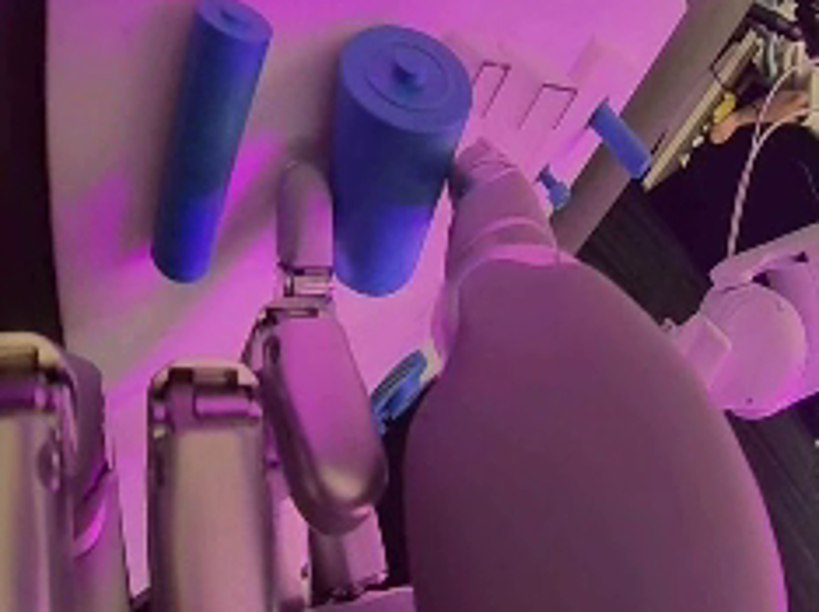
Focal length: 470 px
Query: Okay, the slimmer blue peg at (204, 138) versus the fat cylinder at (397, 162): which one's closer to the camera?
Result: The slimmer blue peg
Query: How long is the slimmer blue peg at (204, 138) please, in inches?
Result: 1.9 in
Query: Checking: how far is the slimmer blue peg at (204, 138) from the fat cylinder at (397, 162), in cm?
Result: 4.8 cm
